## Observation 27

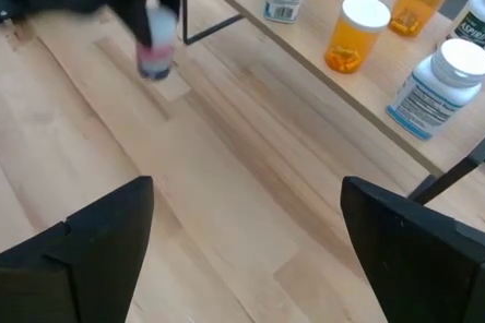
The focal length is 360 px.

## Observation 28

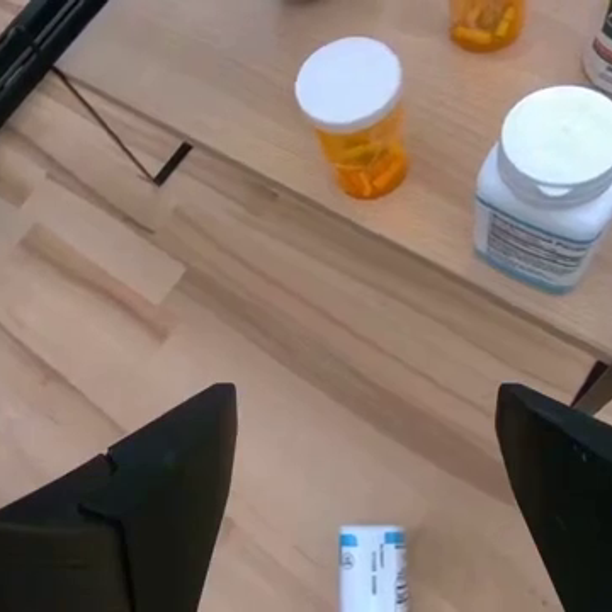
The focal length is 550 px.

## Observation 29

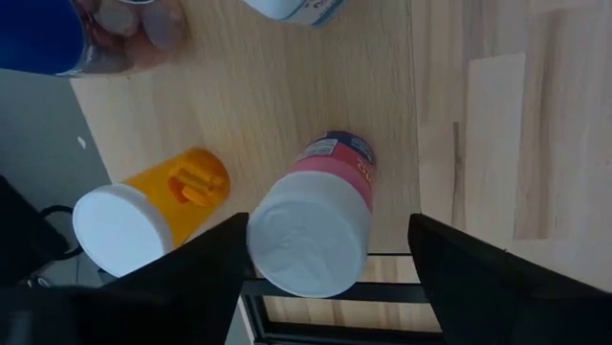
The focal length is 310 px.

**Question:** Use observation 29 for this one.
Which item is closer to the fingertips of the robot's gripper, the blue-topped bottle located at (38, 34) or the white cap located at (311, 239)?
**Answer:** the white cap

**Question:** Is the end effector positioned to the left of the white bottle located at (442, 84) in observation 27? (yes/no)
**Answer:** yes

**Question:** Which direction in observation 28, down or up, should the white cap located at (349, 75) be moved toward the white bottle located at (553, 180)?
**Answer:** down

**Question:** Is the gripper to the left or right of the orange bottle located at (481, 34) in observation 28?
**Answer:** left

